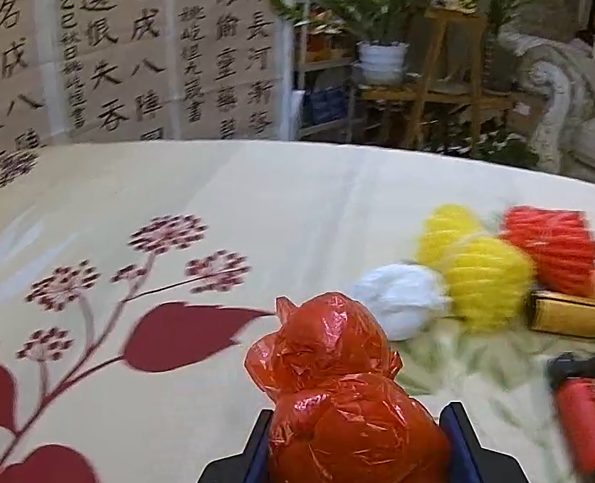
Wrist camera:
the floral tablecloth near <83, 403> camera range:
19.1 centimeters
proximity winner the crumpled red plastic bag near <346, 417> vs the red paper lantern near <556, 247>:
The crumpled red plastic bag
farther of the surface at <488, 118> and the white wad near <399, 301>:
The surface at <488, 118>
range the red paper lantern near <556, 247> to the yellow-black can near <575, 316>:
4.4 centimeters
